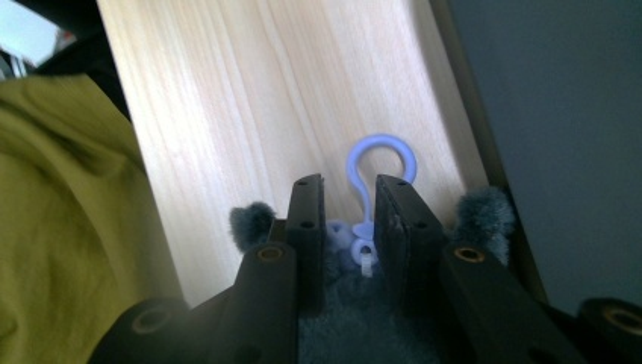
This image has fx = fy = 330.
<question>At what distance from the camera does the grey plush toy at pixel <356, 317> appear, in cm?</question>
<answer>Relative to the camera, the grey plush toy at pixel <356, 317> sits at a depth of 9 centimeters.</answer>
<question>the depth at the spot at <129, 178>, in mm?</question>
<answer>The spot at <129, 178> has a depth from the camera of 222 millimeters.</answer>
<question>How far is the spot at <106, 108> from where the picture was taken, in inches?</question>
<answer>The spot at <106, 108> has a depth from the camera of 10 inches.</answer>
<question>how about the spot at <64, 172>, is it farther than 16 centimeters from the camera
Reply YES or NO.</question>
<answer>YES.</answer>
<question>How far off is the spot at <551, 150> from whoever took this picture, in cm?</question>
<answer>Along the camera's viewing axis, the spot at <551, 150> is 12 centimeters out.</answer>
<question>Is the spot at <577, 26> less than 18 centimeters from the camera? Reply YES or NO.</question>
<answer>YES.</answer>
